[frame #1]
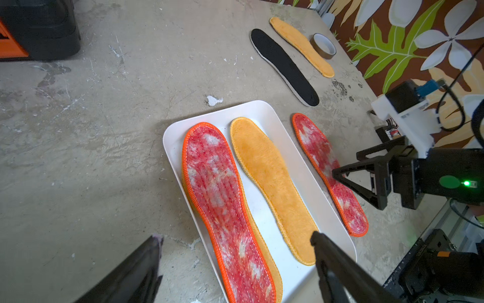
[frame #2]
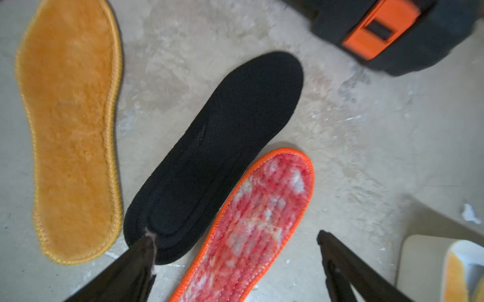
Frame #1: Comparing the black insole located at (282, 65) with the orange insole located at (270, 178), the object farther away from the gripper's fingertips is the black insole.
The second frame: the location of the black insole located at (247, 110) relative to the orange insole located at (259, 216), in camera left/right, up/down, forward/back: 1.1 cm left, 9.8 cm up and 1.6 cm forward
